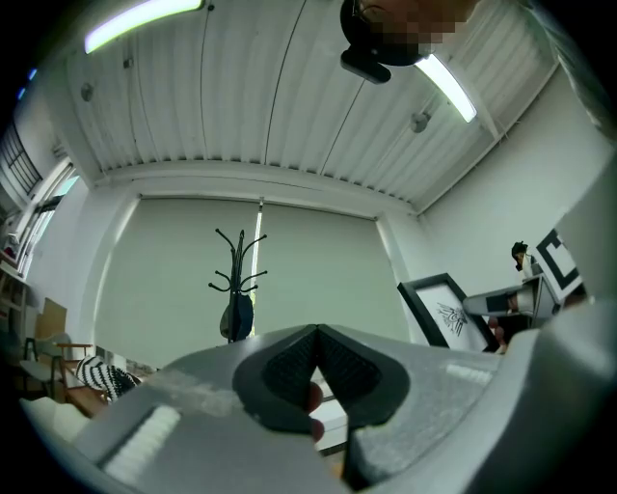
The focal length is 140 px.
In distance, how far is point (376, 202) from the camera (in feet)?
6.50

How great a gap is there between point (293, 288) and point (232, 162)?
1.62 m

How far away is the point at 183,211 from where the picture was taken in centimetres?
130.7

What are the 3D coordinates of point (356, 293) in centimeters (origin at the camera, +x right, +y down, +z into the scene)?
(47.6, 46.3, 148.1)

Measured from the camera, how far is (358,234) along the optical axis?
190.9 cm

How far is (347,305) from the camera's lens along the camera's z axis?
1391mm

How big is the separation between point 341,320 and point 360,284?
467 millimetres

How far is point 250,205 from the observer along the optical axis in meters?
1.61

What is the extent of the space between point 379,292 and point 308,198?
1450 millimetres

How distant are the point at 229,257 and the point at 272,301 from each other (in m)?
0.58

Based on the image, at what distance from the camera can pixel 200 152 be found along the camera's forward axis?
1.27 m

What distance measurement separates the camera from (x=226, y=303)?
3.524 feet

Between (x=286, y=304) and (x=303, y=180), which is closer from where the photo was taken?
(x=286, y=304)

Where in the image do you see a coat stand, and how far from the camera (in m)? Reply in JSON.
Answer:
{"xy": [237, 281], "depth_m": 0.728}

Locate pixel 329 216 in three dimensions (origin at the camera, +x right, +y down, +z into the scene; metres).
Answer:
(0.234, -0.455, 1.900)

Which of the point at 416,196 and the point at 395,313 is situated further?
the point at 416,196

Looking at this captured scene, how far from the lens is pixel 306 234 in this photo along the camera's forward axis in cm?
164.2

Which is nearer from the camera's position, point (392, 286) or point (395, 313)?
point (395, 313)
